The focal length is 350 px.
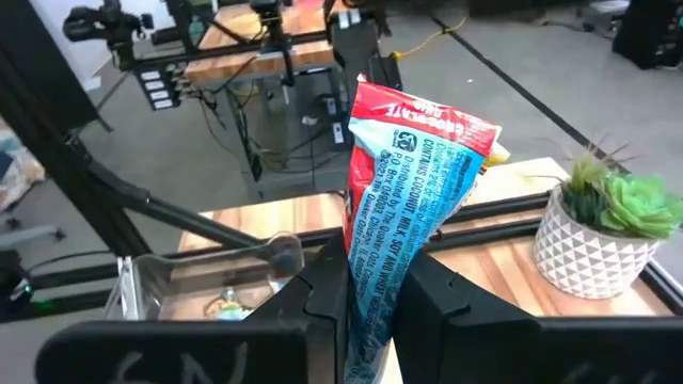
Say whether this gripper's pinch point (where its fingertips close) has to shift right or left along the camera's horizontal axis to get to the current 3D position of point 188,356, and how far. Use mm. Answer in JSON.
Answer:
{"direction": "left", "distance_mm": 25}

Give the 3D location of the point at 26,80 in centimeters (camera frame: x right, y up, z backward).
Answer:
(-31.1, 10.7, -34.1)

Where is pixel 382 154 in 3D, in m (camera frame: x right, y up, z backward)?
(0.010, 0.008, -0.080)

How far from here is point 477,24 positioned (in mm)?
3893

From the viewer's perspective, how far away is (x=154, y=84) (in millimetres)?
1439

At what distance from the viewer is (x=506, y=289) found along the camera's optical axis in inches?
20.16

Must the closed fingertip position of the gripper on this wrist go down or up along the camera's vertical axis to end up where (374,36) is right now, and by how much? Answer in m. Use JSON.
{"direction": "up", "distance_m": 0.238}

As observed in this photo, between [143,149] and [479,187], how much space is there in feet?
8.35

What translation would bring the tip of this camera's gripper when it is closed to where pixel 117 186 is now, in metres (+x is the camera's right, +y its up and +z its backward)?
(-0.284, 0.022, -0.316)

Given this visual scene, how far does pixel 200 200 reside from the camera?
2.03 m

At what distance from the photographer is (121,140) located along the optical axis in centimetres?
267.9

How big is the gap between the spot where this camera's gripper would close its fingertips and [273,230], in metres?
0.56

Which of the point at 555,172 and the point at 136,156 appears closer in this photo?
the point at 555,172

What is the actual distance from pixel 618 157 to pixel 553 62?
136.5 cm

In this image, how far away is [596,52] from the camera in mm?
3021

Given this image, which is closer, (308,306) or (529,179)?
(308,306)

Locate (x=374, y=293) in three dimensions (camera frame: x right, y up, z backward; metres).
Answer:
(0.008, -0.026, -0.086)

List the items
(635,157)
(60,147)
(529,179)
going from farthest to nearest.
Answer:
(635,157) → (529,179) → (60,147)

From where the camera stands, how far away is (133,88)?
3.50 meters

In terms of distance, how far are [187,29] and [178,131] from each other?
1.41 m

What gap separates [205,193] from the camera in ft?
6.79

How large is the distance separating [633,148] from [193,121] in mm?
3022

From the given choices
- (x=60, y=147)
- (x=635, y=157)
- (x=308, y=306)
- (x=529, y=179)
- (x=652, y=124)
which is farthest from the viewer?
(x=652, y=124)

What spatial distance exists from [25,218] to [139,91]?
175.3 cm

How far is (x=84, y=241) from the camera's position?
1871 mm

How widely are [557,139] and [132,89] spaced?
12.295 ft

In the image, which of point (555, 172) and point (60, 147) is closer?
point (60, 147)
